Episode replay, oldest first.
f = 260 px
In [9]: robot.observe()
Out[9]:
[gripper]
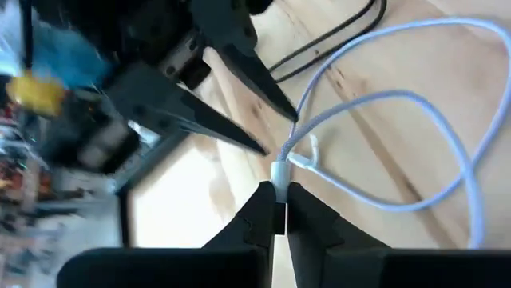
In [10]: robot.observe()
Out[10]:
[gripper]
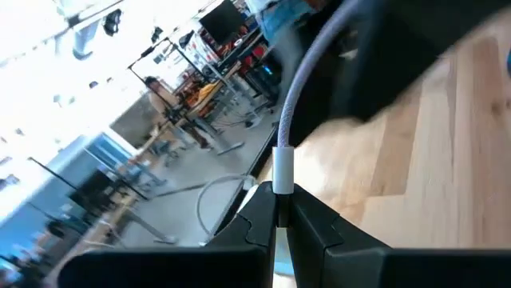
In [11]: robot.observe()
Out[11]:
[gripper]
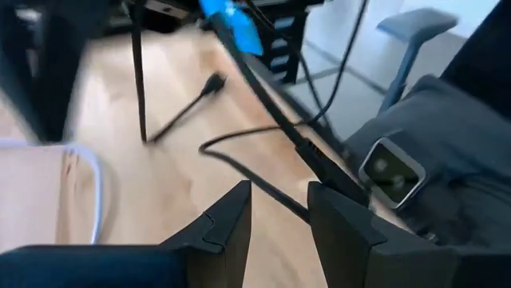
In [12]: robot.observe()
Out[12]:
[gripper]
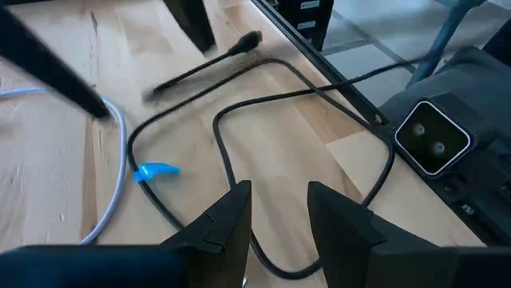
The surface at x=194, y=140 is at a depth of 23cm.
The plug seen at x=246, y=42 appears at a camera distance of 32cm.
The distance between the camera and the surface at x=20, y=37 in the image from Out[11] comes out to 10cm.
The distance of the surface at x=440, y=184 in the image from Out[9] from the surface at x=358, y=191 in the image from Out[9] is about 6cm.
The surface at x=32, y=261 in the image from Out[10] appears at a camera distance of 309cm.
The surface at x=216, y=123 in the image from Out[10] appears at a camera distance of 476cm.
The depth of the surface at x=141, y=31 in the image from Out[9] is 14cm.
